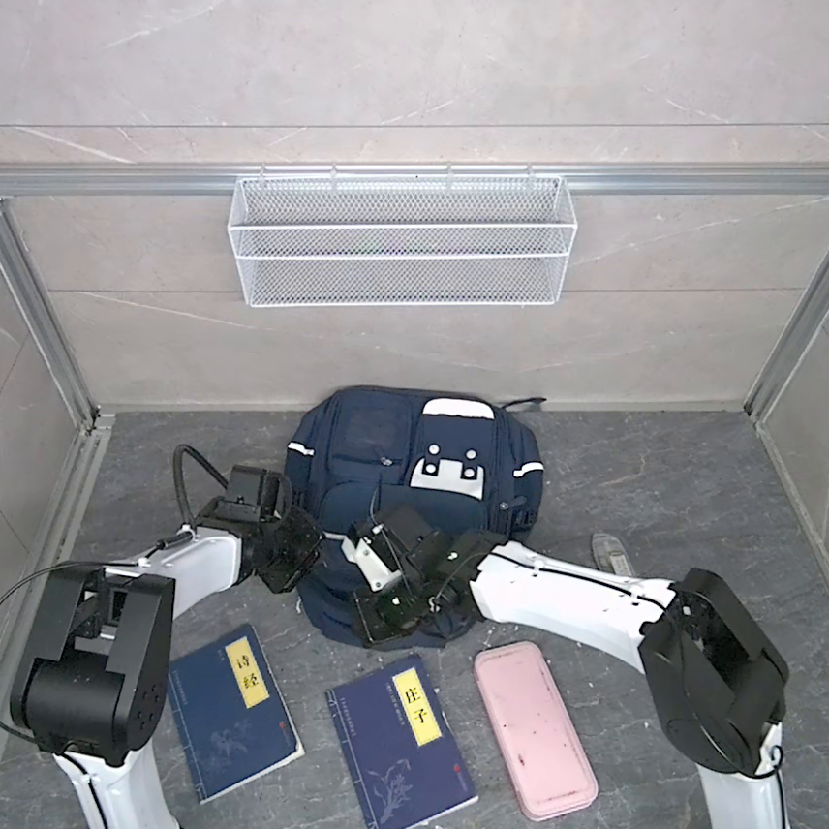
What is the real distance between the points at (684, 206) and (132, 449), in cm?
92.8
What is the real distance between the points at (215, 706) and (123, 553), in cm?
29.6
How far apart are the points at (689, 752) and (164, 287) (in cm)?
93.0
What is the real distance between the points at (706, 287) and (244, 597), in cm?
83.7
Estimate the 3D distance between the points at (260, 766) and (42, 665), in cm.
40.0
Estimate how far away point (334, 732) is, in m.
0.88
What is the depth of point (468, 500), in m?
1.06
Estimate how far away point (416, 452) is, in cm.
110.7
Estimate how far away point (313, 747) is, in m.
0.86
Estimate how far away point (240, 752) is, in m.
0.85
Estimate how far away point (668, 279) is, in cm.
107.5
